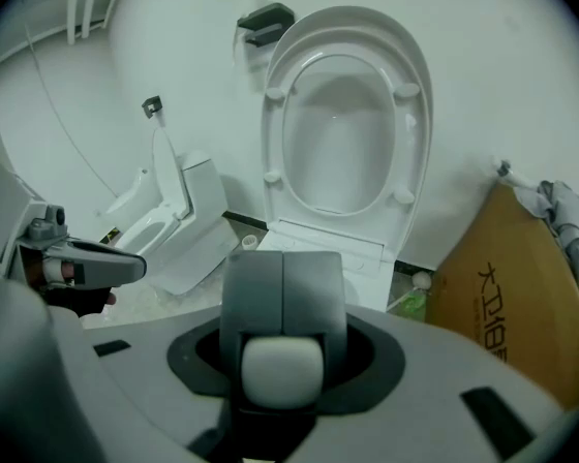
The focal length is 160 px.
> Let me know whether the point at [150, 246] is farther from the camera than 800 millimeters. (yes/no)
no
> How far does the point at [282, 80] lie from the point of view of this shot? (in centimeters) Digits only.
23.8
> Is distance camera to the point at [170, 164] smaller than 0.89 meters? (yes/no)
yes
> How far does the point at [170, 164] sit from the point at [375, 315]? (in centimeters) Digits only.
87.0
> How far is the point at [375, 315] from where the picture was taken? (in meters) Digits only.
0.071
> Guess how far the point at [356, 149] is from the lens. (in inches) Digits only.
12.4
